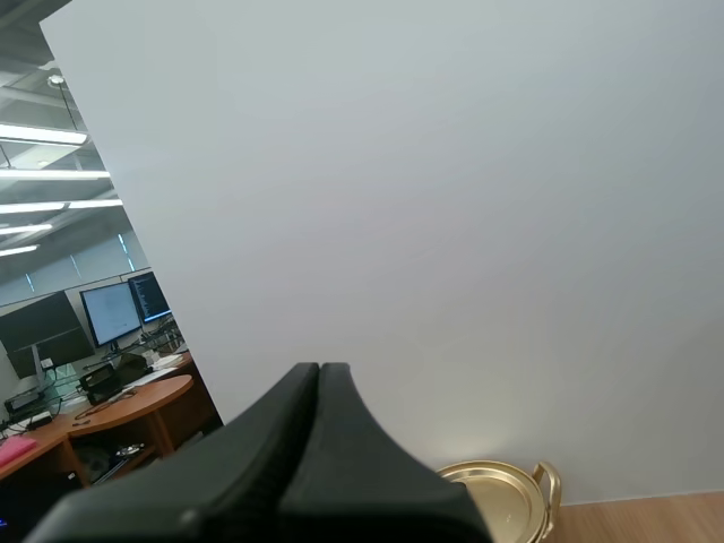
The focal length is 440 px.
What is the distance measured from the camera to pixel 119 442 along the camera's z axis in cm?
200.4

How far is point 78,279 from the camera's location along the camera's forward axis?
3.787 metres

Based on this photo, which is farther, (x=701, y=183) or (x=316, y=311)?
(x=316, y=311)

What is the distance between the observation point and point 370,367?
562mm

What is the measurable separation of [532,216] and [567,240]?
1.72 inches

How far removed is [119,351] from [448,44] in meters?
2.559

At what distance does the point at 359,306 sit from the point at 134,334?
2436 mm

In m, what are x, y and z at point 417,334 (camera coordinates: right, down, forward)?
(0.058, 0.077, 0.533)

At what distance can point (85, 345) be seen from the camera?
7.599 feet

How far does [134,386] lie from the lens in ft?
7.120

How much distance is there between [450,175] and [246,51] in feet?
0.915

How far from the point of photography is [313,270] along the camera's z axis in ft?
1.811

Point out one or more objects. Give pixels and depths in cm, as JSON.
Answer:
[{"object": "pot", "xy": [505, 494], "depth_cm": 47.6}]

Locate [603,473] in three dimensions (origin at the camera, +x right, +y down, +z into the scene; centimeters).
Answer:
(27.1, 23.5, 50.5)

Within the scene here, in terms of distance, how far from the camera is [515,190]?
46.2 centimetres

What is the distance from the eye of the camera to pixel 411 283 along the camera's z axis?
1.704 feet

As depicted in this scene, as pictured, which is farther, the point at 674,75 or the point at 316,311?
the point at 316,311

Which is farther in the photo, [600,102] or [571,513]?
[571,513]
